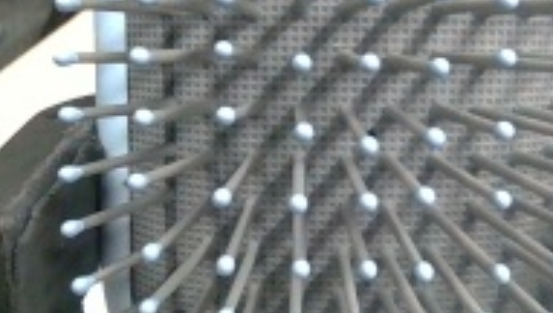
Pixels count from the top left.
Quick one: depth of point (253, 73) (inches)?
3.5 inches
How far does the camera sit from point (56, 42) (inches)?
17.1 inches
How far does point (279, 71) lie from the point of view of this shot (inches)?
3.5 inches
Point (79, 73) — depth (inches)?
16.0 inches
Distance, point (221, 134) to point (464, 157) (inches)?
1.4 inches
